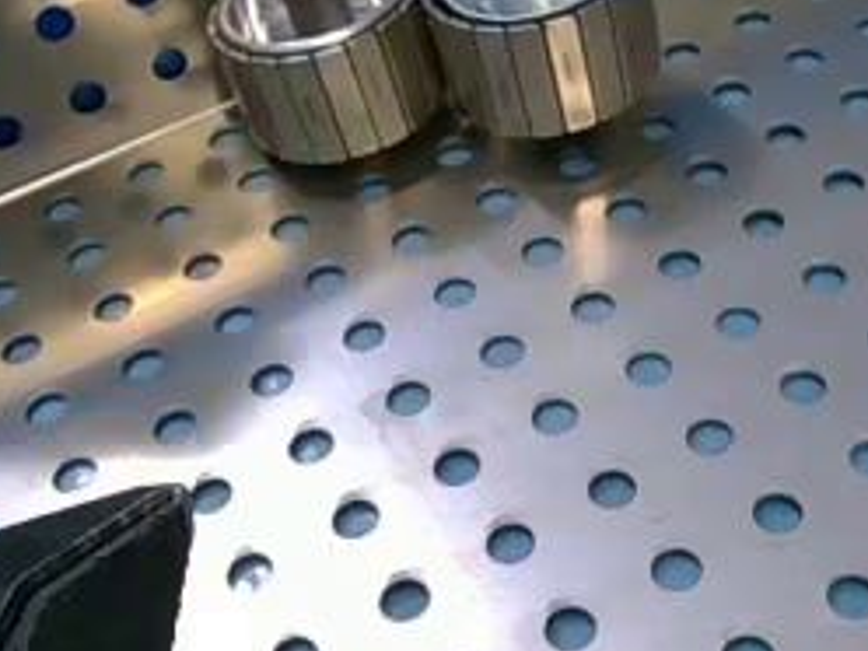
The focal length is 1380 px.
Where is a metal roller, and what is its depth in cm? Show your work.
Pixel: (544, 12)
Edge pixels: (438, 48), (653, 0)
Span in pixels = sqrt((653 - 438)^2 + (48 - 0)^2) = 220 px
True span: about 3.4 cm
Depth = focal length * true span / span in pixels = 1380 * 3.4 / 220 = 21.3 cm
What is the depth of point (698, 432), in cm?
18.6
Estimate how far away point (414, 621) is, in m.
0.170
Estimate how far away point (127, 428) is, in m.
0.199
